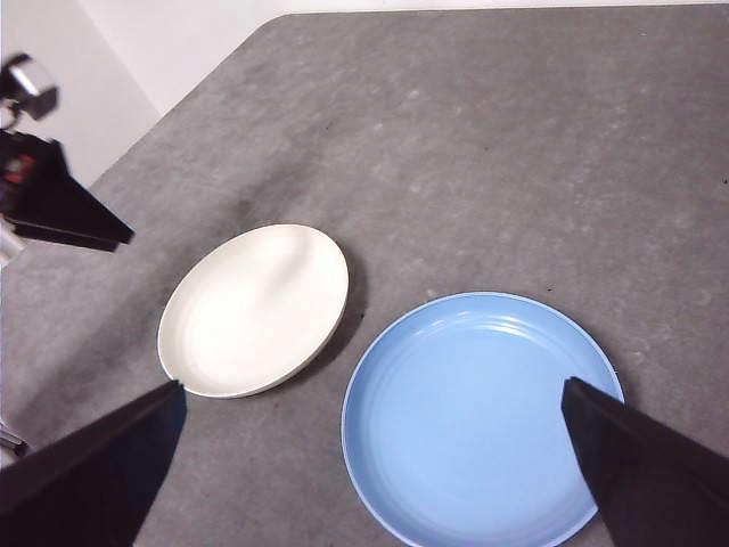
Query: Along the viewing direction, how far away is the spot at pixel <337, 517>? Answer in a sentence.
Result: The depth of the spot at pixel <337, 517> is 37.3 centimeters.
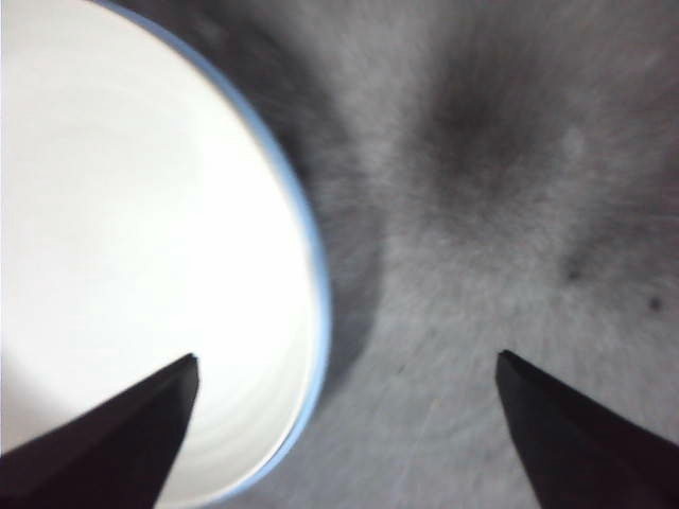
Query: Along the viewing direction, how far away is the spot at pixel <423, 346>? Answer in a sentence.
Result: The depth of the spot at pixel <423, 346> is 17.0 centimeters.
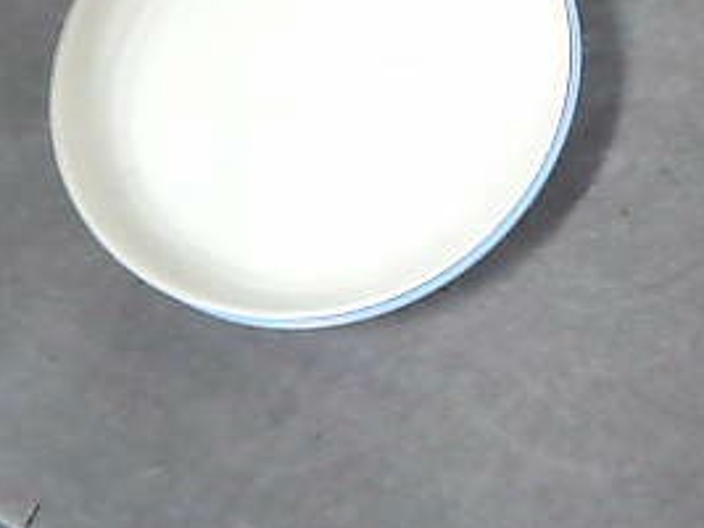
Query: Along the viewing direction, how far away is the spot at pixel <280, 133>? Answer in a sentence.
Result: The depth of the spot at pixel <280, 133> is 46.2 centimeters.
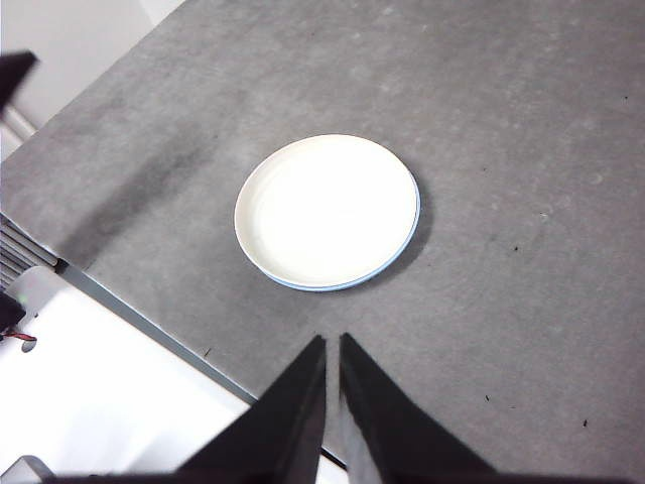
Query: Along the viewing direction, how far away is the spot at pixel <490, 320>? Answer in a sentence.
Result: The depth of the spot at pixel <490, 320> is 41.8 centimeters.
